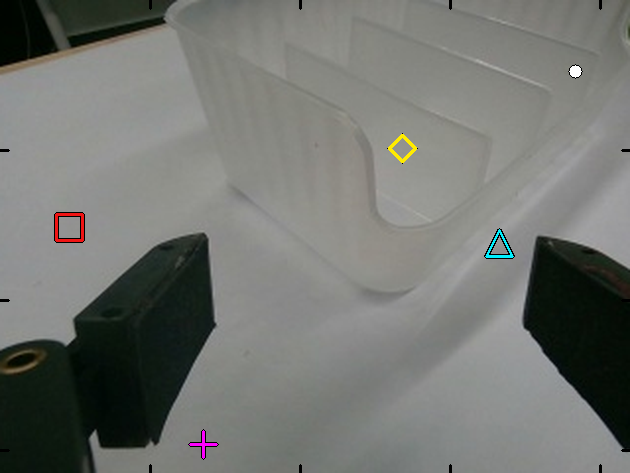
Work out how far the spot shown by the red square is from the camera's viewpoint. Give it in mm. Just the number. 224
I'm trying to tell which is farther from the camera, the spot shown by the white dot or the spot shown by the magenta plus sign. spot shown by the white dot
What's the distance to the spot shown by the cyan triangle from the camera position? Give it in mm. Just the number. 212
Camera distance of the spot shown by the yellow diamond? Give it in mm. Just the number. 203
